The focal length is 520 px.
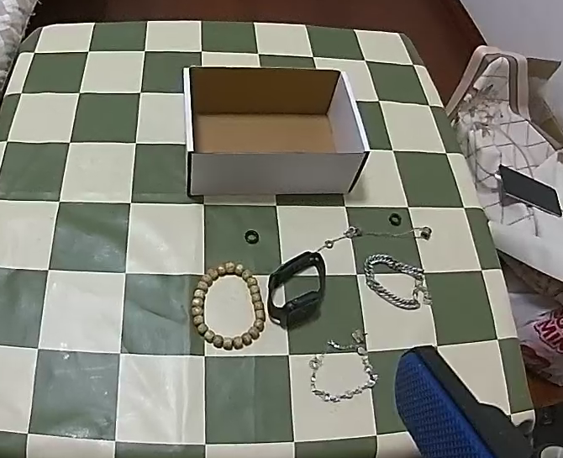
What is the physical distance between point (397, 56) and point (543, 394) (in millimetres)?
727

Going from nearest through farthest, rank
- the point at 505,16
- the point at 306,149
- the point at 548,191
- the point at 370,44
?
the point at 306,149, the point at 370,44, the point at 548,191, the point at 505,16

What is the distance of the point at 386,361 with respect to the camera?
1.535 feet

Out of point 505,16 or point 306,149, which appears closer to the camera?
point 306,149

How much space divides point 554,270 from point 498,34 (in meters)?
0.822

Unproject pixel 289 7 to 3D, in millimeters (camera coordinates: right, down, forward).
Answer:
(42, -652, 1435)

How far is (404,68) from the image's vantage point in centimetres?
68.8

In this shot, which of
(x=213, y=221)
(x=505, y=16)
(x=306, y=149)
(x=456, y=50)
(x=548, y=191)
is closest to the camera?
(x=213, y=221)

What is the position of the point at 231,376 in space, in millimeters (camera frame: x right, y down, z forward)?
(-40, 128, 435)

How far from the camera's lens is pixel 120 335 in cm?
43.4

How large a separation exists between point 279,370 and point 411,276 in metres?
0.170

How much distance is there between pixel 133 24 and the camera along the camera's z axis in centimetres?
64.9

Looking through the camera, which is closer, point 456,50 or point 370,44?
point 370,44

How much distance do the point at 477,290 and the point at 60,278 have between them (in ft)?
1.391

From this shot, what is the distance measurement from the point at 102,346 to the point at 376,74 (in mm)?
488

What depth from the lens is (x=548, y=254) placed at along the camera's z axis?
0.818 metres

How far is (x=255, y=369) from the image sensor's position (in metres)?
0.442

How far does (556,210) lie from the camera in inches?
36.70

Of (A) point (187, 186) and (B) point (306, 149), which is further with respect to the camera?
(B) point (306, 149)

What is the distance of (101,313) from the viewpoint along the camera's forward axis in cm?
44.1

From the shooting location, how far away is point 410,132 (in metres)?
0.624

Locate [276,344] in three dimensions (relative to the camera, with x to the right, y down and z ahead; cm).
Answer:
(-0.3, 10.3, 45.9)

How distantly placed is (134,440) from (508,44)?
4.428 feet
